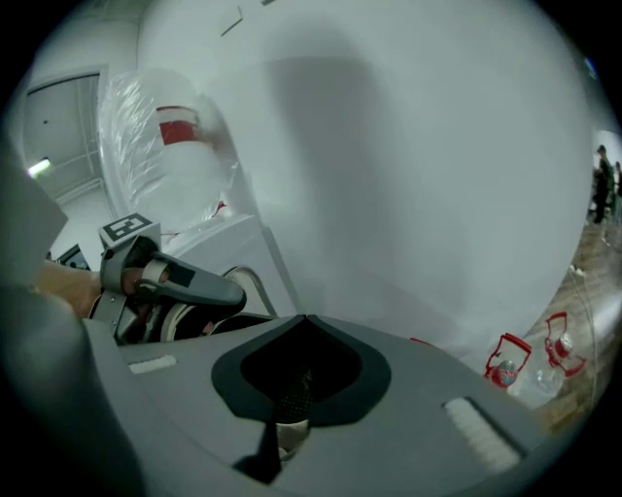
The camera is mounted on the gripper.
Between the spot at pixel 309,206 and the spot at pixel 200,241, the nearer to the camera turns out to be the spot at pixel 200,241.
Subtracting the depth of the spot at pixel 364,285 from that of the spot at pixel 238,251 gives -5.6cm.
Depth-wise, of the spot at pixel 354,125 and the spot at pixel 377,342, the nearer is the spot at pixel 377,342.
